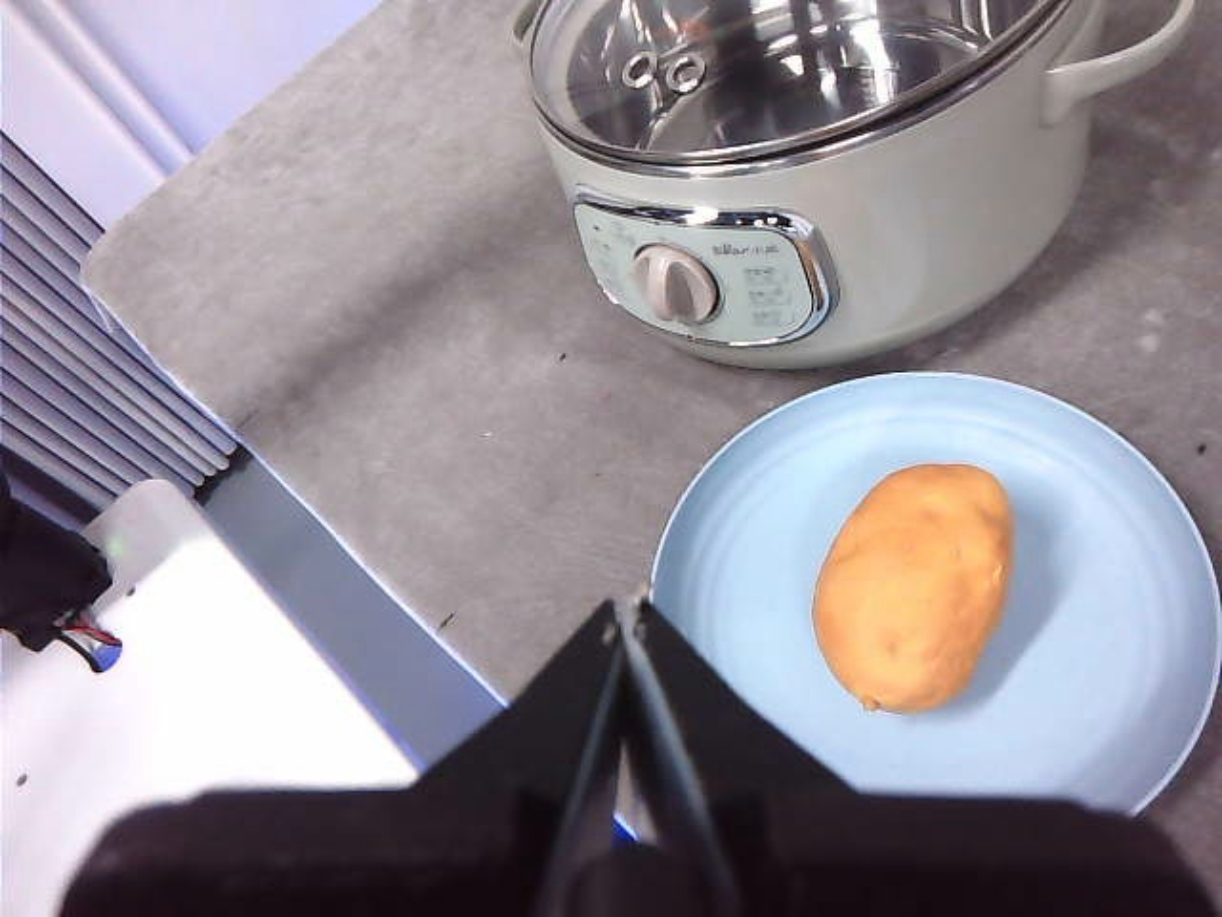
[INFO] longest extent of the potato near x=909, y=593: 0.088 m.
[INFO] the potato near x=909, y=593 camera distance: 0.286 m.
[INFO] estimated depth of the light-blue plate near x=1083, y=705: 0.302 m.
